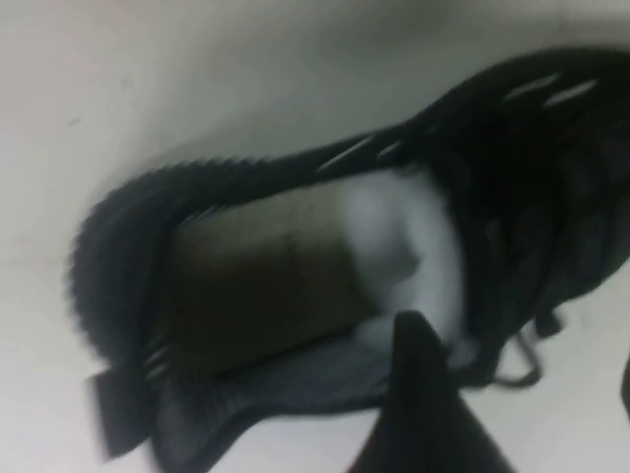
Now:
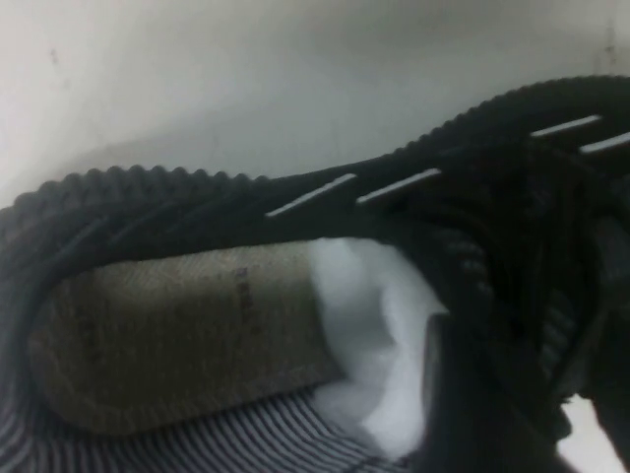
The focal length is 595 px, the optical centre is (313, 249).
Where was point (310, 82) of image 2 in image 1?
[328, 84]
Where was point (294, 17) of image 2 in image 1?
[311, 35]
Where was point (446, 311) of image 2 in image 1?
[458, 219]
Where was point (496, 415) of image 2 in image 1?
on the gripper
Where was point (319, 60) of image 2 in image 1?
[334, 66]
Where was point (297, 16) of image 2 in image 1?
[313, 34]
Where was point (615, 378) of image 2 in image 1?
on the gripper
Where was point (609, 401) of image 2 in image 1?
on the gripper
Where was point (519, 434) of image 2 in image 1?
on the gripper
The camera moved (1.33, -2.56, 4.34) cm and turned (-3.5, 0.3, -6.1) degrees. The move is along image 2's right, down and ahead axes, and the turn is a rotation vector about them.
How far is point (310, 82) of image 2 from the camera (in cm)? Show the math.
Match in image 1: (328, 84)
Lens distortion: small
Without the rotation = (328, 84) rotated by (3.5, -0.3, 6.1) degrees = (345, 47)
Shift in x = 345 - 310 = 35 px
Pixels from centre = 345 - 313 = 32 px
Depth = (focal length * move right - pixels from centre * move ahead) / shift = (595 * 1.33 - 32 * 4.34) / 35 = (791.35 - 138.88) / 35 = 652.47 / 35 = 18.6 cm
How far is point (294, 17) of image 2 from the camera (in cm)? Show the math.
Match in image 1: (311, 35)
Lens distortion: small
Without the rotation = (311, 35) rotated by (3.5, -0.3, 6.1) degrees = (333, -6)
Shift in x = 333 - 294 = 39 px
Pixels from centre = 333 - 313 = 20 px
Depth = (focal length * move right - pixels from centre * move ahead) / shift = (595 * 1.33 - 20 * 4.34) / 39 = (791.35 - 86.8) / 39 = 704.55 / 39 = 18.1 cm
